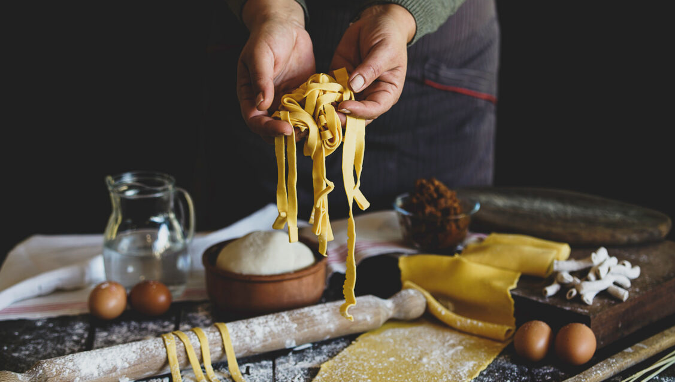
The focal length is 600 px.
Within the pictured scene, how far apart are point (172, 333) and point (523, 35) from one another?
6.65ft

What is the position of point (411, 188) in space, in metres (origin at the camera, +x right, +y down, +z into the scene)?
(0.22, -0.01, 1.77)

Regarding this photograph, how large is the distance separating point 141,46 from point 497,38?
4.54 feet

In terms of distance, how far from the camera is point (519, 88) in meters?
2.57

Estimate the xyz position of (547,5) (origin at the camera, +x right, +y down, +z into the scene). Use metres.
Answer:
(0.85, -0.75, 2.42)

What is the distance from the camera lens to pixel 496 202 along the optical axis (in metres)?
1.61

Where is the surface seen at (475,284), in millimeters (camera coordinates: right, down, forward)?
(272, 184, 1186)

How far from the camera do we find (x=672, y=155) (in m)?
2.27

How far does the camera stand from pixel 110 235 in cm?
122

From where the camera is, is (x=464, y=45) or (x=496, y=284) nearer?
(x=496, y=284)

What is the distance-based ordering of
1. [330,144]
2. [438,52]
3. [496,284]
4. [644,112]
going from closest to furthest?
[330,144]
[496,284]
[438,52]
[644,112]

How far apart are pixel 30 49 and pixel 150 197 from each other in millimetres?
1481

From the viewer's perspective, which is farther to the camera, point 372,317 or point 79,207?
point 79,207

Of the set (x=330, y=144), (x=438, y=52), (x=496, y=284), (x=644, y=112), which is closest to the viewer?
(x=330, y=144)

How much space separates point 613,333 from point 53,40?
2.19 meters

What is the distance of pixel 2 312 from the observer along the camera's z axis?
3.82 ft

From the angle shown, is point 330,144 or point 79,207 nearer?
point 330,144

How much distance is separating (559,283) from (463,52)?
2.57 feet

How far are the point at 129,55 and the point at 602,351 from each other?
202 cm

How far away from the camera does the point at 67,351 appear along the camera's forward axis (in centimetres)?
106

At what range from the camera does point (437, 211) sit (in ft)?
4.46

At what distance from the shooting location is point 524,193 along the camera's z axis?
5.61 feet

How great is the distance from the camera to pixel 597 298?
1102mm
